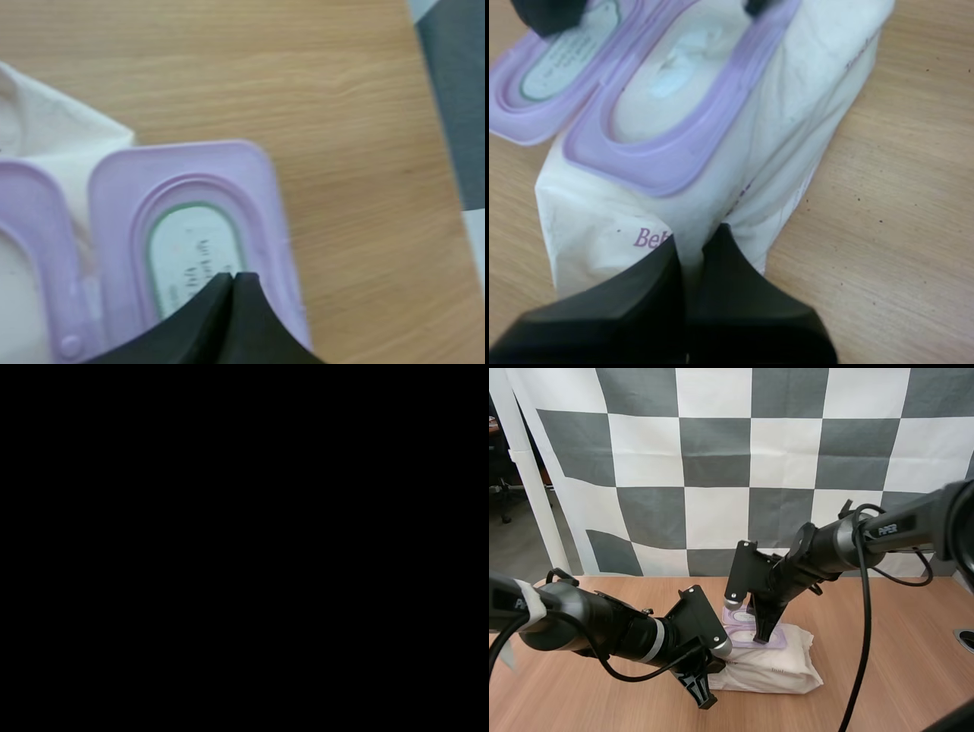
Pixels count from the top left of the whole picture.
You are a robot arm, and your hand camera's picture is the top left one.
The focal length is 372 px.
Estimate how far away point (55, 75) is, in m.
0.176
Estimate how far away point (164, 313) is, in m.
0.120
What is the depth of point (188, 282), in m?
0.124
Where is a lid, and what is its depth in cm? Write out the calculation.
Location: (195, 231)
Opposite edges: (98, 256), (288, 241)
Size in the image = √((288 - 98)² + (256 - 241)²) = 191 px
Real size ≈ 6.6 cm
Depth = focal length × real size / size in the image = 372 × 6.6 / 191 = 12.9 cm
